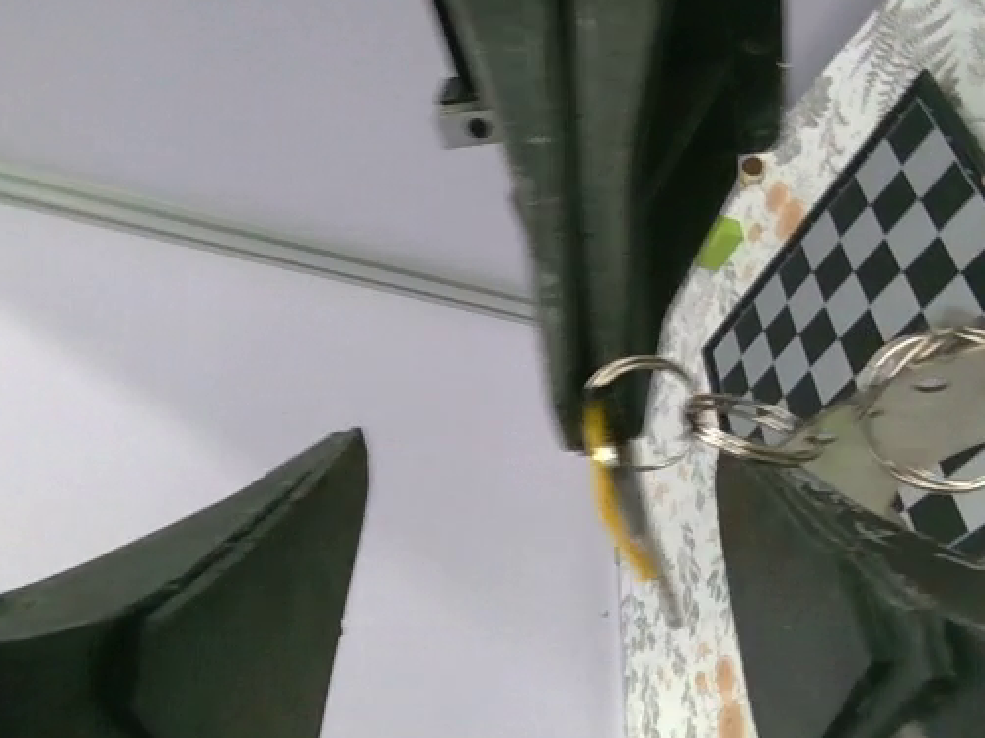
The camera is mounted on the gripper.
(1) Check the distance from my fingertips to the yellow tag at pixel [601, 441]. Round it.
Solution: approx. 0.02m
